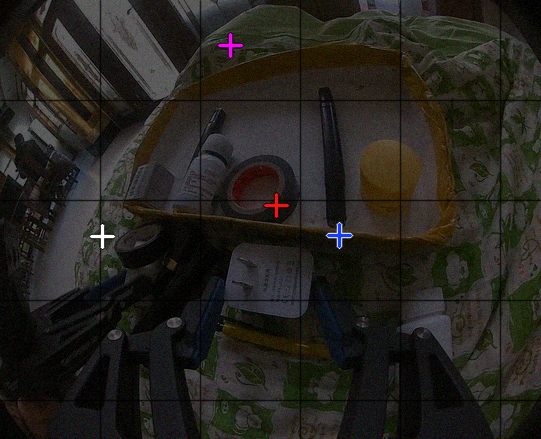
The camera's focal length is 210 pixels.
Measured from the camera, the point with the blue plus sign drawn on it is 10 cm away.
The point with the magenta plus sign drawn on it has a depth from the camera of 25 cm.
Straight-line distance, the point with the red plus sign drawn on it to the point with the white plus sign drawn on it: 24 cm.
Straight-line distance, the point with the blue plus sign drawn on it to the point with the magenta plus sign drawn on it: 34 cm.
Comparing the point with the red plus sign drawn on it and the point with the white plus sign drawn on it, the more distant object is the point with the white plus sign drawn on it.
